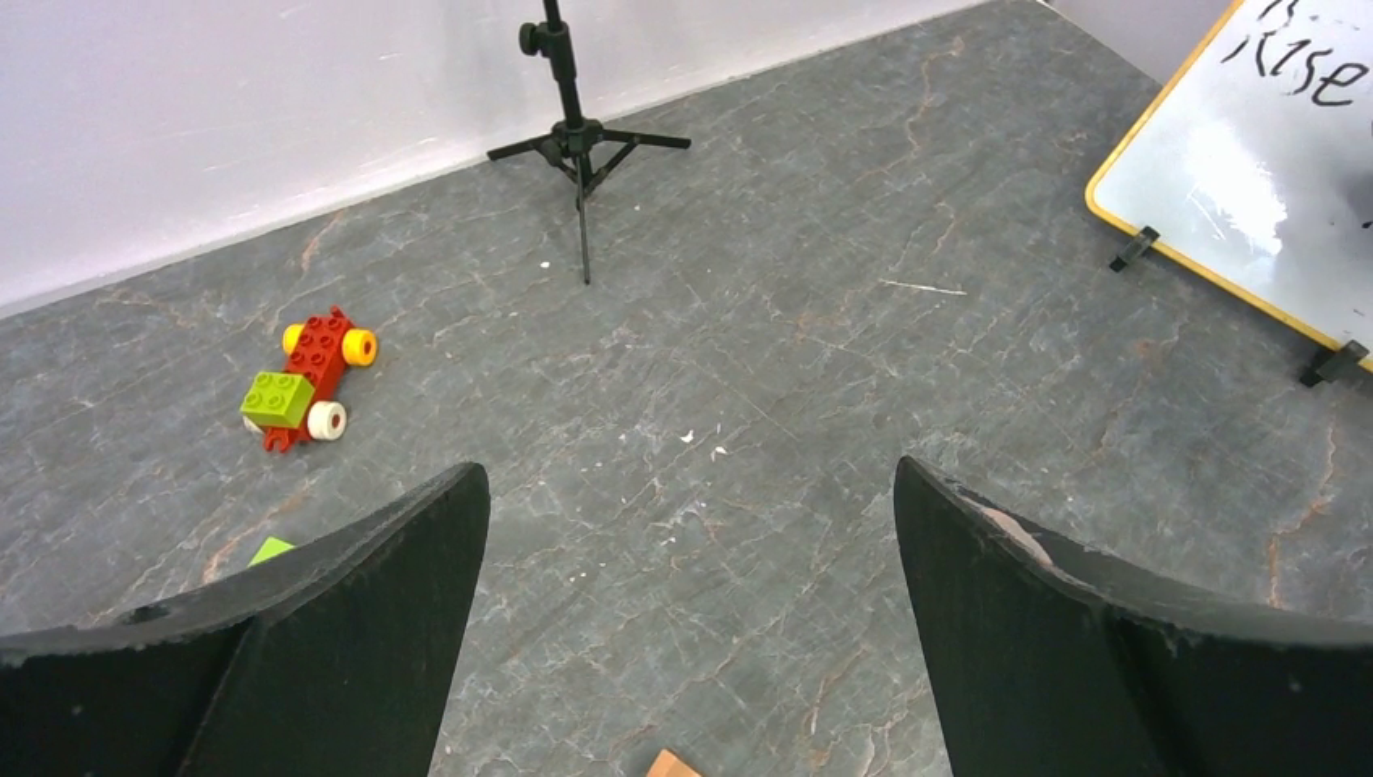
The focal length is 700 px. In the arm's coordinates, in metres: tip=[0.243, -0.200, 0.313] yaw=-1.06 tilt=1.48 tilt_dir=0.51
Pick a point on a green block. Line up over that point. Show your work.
Green block: pixel (279, 397)
Going straight down, the gripper lands at: (704, 720)
Error right in the image ≈ -0.278 m
Error up in the image ≈ 0.189 m
Image right, in the arm's axes = (cos(yaw), sin(yaw)) = (cos(-1.06), sin(-1.06)) = (0.489, -0.872)
Image up, in the arm's axes = (-sin(yaw), cos(yaw)) = (0.872, 0.489)
Move = error right × image right + error up × image up = -0.278 × (0.489, -0.872) + 0.189 × (0.872, 0.489) = (0.029, 0.335) m
New position = tip + move = (0.243, -0.200) + (0.029, 0.335) = (0.272, 0.135) m
Distance to move = √(0.029² + 0.335²) = 0.336 m
Lined up before moving (within 0.02 m)? 0.336 ≥ 0.02, so no
